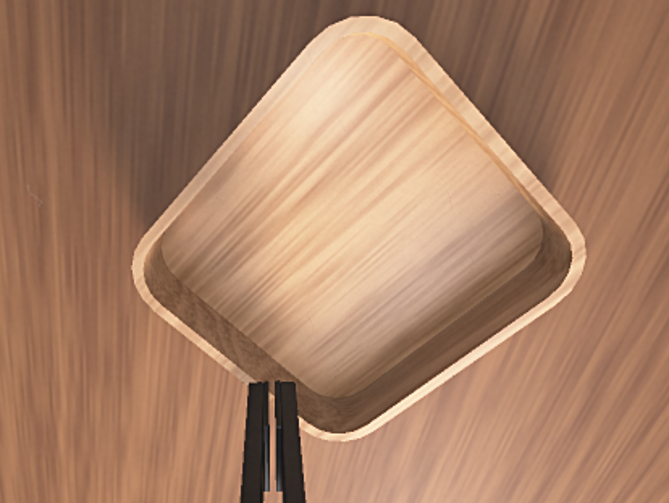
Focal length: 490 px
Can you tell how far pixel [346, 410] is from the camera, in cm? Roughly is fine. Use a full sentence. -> The estimated depth of pixel [346, 410] from the camera is 18 centimetres.
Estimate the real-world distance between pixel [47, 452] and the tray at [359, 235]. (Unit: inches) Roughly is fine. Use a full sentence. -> Measured point to point, pixel [47, 452] and the tray at [359, 235] are 7 inches apart.
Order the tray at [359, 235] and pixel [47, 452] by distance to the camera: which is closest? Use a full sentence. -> Comparing the tray at [359, 235] with pixel [47, 452], the nearer to the camera is the tray at [359, 235].
